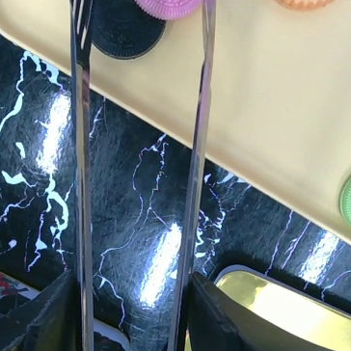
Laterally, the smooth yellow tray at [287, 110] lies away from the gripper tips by 9.0 cm to the right.
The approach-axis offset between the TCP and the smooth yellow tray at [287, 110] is 11.3 cm.
